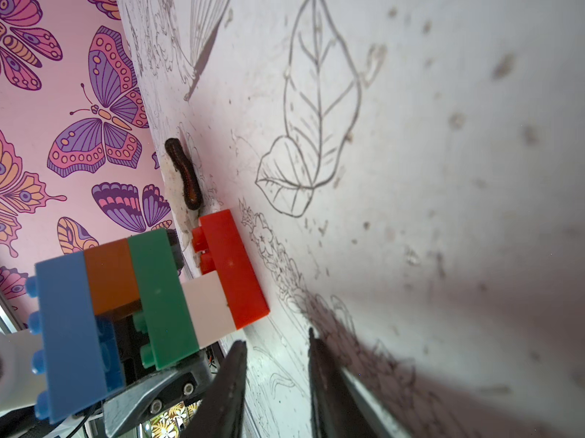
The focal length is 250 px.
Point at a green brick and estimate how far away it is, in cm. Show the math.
Location: (169, 323)
Endpoints: (137, 234), (173, 363)
Span in the image = sqrt((173 - 137)^2 + (363 - 234)^2) = 134 px
Actual span ≈ 6.3 cm
Distance from the camera = focal length * actual span / span in the image = 250 * 6.3 / 134 = 11.8 cm
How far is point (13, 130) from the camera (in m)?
0.47
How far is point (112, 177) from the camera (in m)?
0.57
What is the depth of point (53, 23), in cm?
45.1
